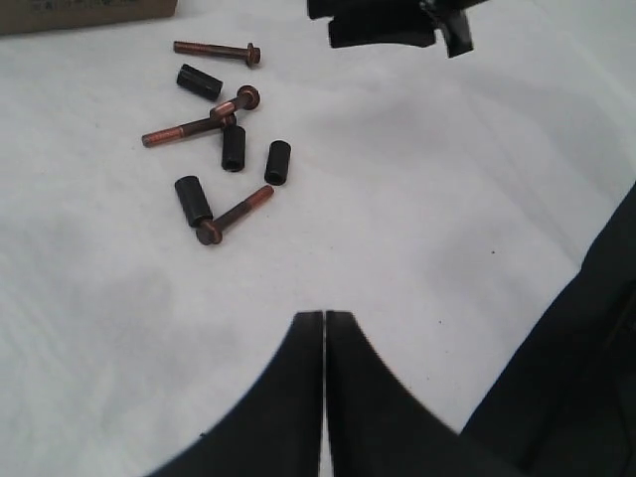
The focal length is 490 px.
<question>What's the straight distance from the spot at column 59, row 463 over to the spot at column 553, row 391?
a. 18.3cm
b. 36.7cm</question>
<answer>b.</answer>
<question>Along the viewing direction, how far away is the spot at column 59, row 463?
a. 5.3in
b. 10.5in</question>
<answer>b.</answer>
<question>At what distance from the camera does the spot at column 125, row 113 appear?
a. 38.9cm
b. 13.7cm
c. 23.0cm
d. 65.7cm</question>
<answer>a.</answer>
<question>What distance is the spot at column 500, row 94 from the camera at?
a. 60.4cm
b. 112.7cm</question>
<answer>a.</answer>
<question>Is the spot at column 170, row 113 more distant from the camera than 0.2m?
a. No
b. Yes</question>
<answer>b.</answer>
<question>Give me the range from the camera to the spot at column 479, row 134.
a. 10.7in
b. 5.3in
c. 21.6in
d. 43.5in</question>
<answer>c.</answer>
